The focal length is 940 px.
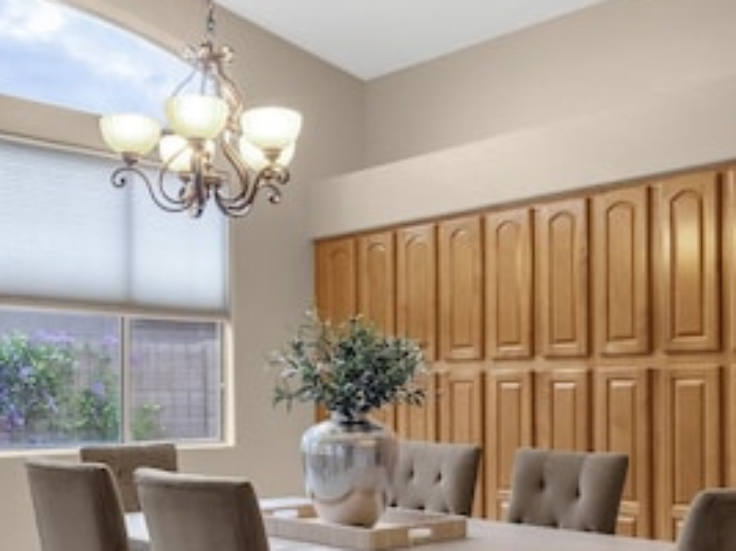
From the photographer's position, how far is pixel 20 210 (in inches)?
180

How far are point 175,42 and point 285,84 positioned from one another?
720 millimetres

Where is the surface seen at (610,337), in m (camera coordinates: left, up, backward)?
(-1.08, -0.29, -4.20)

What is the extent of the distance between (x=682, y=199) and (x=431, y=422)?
5.56 ft

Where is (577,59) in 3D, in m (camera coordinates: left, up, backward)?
(-1.06, 1.07, -4.97)

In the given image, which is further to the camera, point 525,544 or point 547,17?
point 547,17

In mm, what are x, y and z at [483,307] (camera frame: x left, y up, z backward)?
(-579, -170, -4732)

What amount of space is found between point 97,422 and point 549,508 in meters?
2.55

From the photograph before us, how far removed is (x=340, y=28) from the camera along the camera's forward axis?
18.0ft

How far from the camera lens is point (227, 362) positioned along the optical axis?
534 centimetres

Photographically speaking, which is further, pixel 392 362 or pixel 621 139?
pixel 621 139

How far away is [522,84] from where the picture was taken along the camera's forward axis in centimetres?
520

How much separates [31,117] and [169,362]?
4.64ft

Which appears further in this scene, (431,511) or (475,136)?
(475,136)

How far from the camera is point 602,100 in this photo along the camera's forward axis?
483 centimetres

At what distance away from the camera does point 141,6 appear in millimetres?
5074

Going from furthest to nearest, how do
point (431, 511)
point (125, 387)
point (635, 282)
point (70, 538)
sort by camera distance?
point (125, 387) > point (635, 282) > point (431, 511) > point (70, 538)

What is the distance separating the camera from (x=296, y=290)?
5.60 metres

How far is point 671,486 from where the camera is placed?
3.94 metres

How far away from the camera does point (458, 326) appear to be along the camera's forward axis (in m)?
4.82

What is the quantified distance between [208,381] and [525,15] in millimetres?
2581

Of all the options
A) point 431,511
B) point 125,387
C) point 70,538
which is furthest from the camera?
point 125,387

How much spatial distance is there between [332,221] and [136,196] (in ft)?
3.69
